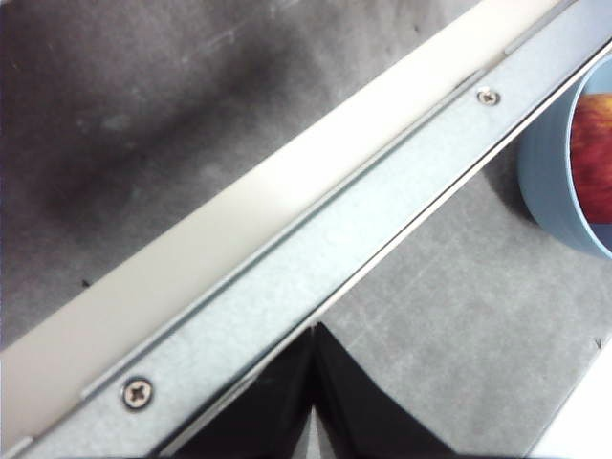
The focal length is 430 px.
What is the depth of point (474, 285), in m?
0.273
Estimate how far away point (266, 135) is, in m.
0.221
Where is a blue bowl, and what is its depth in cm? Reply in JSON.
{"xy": [545, 167], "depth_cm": 24.3}
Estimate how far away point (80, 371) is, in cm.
9.1
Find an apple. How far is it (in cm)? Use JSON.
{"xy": [591, 123], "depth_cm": 23.5}
